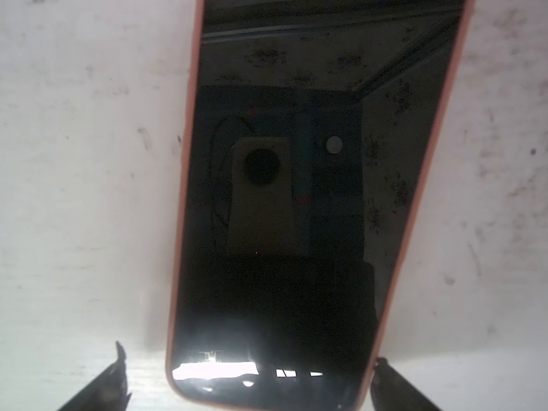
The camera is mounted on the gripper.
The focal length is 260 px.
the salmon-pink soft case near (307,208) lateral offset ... right 2.0 centimetres
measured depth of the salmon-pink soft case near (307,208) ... 8.5 centimetres
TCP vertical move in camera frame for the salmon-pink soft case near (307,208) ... up
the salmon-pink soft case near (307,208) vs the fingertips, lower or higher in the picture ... higher
